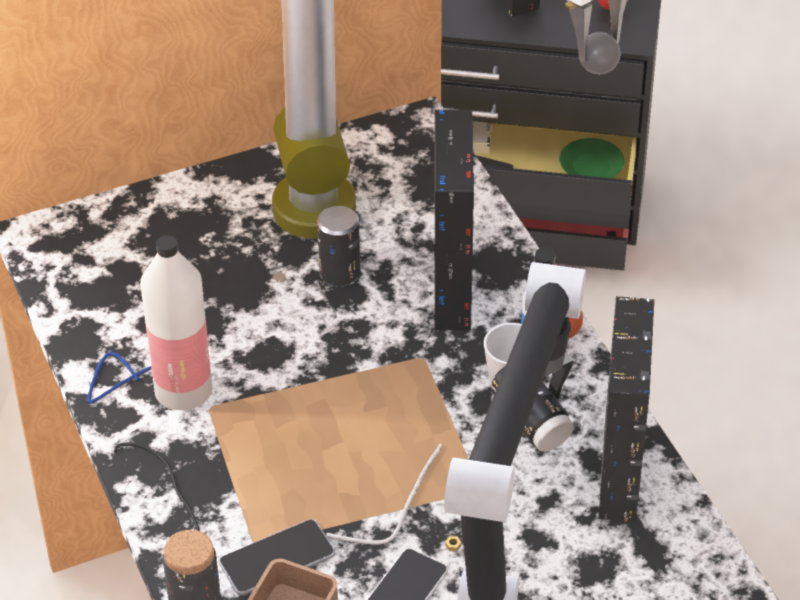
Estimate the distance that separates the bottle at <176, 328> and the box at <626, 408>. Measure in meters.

0.67

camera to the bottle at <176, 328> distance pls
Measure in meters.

3.23

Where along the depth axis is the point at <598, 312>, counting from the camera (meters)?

4.79

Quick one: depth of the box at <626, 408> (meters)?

3.02

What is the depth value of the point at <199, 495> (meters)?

3.24

